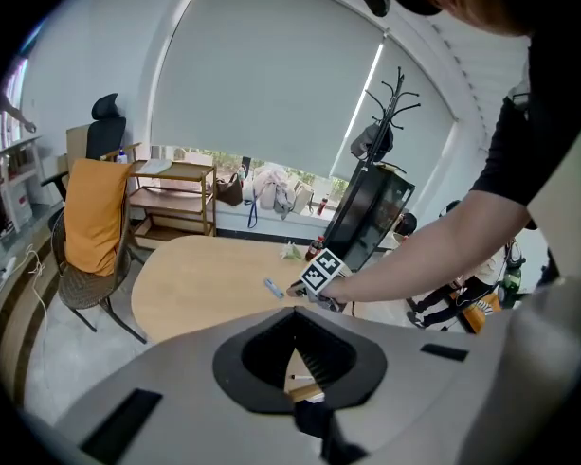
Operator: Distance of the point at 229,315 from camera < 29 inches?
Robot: Yes.
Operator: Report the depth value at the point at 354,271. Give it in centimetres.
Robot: Roughly 148.3 centimetres.
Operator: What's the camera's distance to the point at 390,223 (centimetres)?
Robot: Roughly 115.6 centimetres.
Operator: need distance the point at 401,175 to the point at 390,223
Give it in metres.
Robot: Roughly 0.436 metres.
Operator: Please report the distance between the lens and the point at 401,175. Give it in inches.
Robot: Roughly 37.7 inches.
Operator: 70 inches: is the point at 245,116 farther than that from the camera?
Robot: No.
